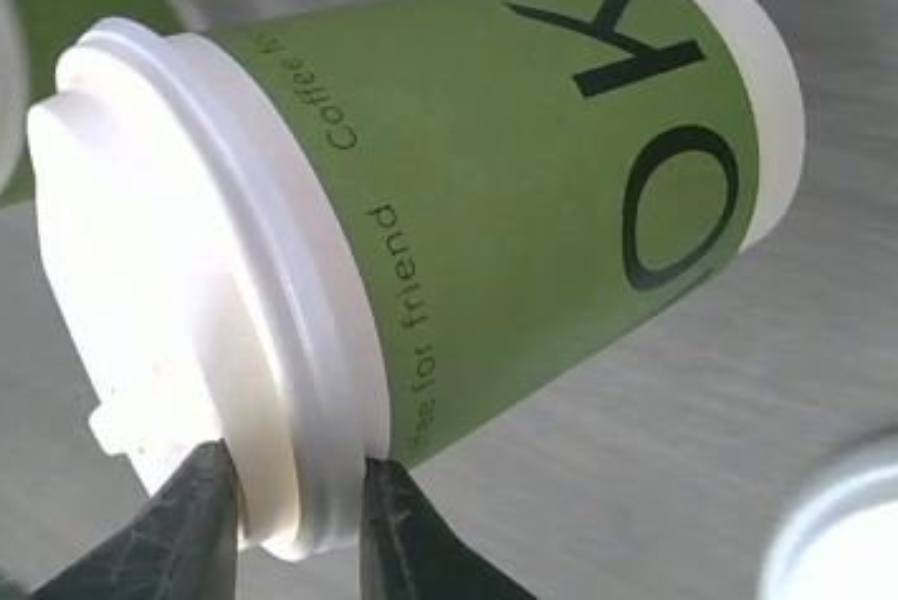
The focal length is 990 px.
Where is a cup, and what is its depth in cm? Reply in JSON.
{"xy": [332, 231], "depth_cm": 12.6}
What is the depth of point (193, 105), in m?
0.13
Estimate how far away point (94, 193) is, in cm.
14.0
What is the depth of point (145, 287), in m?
0.14
